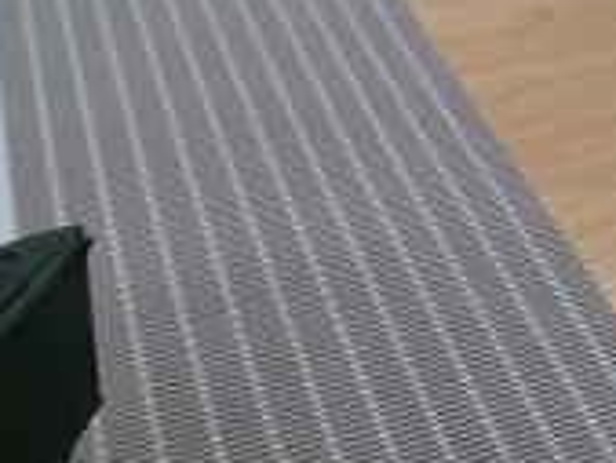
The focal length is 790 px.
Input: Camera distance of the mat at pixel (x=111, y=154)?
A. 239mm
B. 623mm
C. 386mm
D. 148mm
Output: A
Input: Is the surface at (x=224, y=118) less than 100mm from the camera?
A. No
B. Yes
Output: A
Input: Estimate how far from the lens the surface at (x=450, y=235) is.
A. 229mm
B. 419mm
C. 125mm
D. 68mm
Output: A
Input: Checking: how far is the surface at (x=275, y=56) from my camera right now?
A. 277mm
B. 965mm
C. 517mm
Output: A
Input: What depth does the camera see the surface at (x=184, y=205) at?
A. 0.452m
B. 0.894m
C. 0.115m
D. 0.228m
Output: D
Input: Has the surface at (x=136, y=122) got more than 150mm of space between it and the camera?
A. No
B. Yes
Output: B
